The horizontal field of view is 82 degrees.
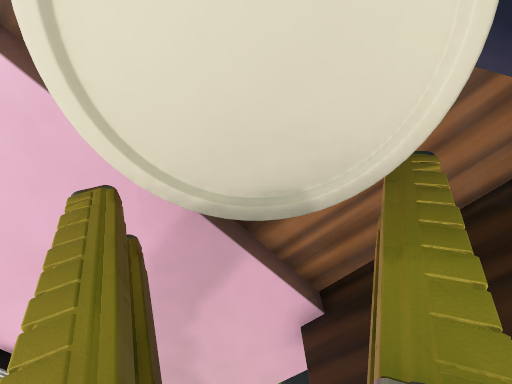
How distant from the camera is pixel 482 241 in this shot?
297mm

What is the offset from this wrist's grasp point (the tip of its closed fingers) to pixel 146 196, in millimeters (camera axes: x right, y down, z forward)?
(-102, -3, 131)

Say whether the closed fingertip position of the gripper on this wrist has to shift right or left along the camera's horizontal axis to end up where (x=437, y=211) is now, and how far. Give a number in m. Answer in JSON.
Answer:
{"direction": "right", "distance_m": 0.057}

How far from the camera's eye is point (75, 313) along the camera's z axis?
0.075m

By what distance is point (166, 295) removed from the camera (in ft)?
1.145

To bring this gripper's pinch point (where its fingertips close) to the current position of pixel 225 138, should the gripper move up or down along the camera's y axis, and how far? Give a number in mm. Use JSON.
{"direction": "up", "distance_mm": 19}

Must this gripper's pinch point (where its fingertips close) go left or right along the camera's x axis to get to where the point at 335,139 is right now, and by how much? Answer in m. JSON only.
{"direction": "right", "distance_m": 0.020}

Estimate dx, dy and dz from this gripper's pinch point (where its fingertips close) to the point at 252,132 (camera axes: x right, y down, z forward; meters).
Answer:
(0.000, -0.021, -0.079)

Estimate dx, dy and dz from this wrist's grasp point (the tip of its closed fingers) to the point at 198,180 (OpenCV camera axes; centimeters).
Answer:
(-1.3, -1.0, -7.3)

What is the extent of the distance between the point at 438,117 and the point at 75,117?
0.079 m

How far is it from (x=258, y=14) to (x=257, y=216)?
1.81 inches

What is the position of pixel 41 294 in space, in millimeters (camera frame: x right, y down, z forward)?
(-60, 29, 82)

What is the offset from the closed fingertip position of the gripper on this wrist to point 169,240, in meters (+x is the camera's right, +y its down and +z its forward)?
(-0.089, 0.044, 0.159)

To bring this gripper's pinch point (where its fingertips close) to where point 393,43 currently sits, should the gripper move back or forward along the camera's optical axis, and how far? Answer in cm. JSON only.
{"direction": "back", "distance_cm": 8.8}

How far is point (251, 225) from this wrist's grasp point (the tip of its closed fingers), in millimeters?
198

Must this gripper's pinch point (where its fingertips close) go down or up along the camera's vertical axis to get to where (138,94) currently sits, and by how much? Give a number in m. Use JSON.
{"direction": "up", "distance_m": 0.028}

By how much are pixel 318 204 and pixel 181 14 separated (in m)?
0.052

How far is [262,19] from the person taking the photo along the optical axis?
56 millimetres

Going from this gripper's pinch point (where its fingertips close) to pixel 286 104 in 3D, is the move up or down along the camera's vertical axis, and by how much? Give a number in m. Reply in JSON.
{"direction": "up", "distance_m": 0.026}

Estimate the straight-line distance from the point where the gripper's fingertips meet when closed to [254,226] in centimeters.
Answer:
19.9
